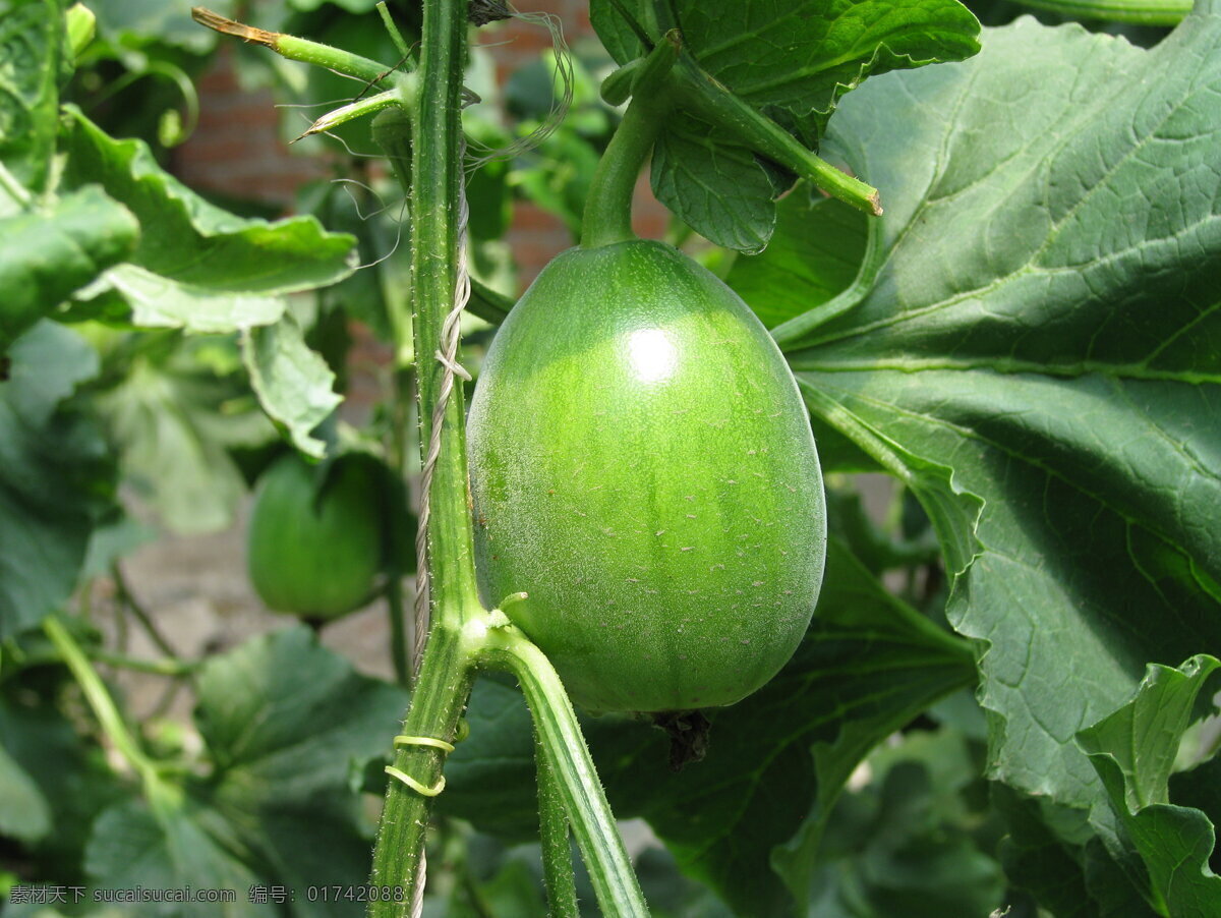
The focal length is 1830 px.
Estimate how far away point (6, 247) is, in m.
0.330
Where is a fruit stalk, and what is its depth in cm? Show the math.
Location: (628, 152)
Edge pixels: (593, 246), (672, 32)
Apparent size = sqrt((672 - 593)**2 + (246 - 32)**2) = 228 px
Physical size ~ 5.1 cm
Distance from the camera = focal length * physical size / apparent size = 1830 * 5.1 / 228 = 40.9 cm
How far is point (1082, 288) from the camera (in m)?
0.450
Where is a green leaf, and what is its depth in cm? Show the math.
Location: (197, 242)
Edge pixels: (66, 169), (310, 288)
Apparent size = sqrt((310 - 66)**2 + (288 - 169)**2) = 271 px
Physical size ~ 7.1 cm
Distance from the camera = focal length * physical size / apparent size = 1830 * 7.1 / 271 = 47.9 cm
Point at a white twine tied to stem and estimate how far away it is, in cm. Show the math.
Location: (433, 429)
Edge pixels: (415, 672), (463, 184)
Apparent size = sqrt((463 - 415)**2 + (672 - 184)**2) = 490 px
Physical size ~ 10.3 cm
Distance from the camera = focal length * physical size / apparent size = 1830 * 10.3 / 490 = 38.5 cm
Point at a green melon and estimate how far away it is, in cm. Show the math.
Location: (647, 482)
Edge pixels: (596, 248), (691, 705)
Apparent size = sqrt((691 - 596)**2 + (705 - 248)**2) = 467 px
Physical size ~ 9.7 cm
Distance from the camera = focal length * physical size / apparent size = 1830 * 9.7 / 467 = 38.0 cm
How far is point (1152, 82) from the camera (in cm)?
45.1
